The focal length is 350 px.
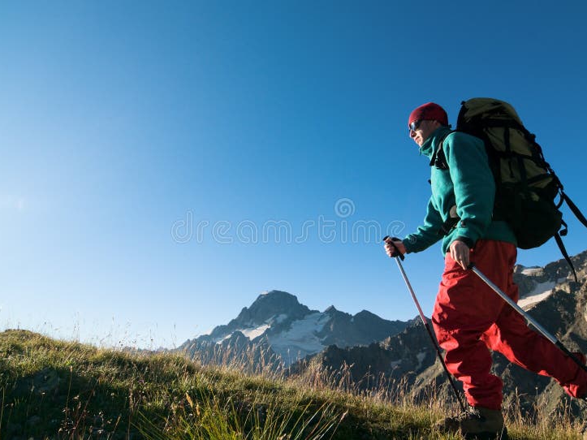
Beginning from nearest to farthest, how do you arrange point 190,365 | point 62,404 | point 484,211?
point 484,211 → point 62,404 → point 190,365

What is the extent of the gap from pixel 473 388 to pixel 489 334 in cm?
73

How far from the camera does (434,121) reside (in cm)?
404

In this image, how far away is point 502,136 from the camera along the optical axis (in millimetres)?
3453

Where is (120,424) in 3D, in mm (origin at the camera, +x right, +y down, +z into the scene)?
(-1679, 1992, 3452)

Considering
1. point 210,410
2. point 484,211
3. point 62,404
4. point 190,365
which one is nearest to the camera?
point 210,410

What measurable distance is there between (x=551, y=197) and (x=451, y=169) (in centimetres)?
101

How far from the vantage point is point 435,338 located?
3.84m

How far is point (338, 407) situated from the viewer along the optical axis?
166 inches

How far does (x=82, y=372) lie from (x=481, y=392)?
4670 mm

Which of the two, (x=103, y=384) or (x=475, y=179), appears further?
(x=103, y=384)

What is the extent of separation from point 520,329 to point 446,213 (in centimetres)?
132

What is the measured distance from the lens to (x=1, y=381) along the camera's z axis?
13.2 feet

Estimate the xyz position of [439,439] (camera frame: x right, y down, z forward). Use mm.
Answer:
(1277, 1915, 3094)

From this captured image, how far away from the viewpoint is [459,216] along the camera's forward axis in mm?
3308

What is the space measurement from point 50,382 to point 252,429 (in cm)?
306

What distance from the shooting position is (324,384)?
5.78m

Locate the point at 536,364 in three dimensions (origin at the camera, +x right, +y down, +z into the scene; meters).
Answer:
(2.29, 1.36, 3.34)

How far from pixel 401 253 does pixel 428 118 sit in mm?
1604

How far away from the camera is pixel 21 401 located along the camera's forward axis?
3677 millimetres

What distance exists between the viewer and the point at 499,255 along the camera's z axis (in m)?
3.29

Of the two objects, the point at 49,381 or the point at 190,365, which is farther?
the point at 190,365

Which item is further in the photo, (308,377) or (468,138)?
(308,377)
